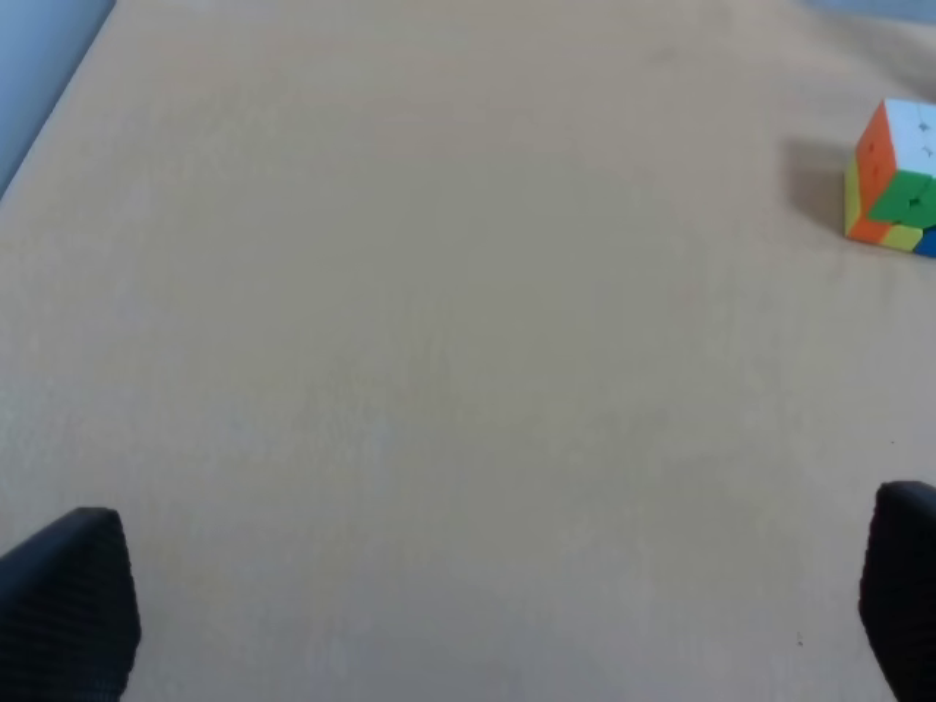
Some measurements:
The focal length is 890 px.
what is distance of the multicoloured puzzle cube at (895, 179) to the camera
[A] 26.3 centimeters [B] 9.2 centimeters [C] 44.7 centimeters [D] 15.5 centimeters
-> C
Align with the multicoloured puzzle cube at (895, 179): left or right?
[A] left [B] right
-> B
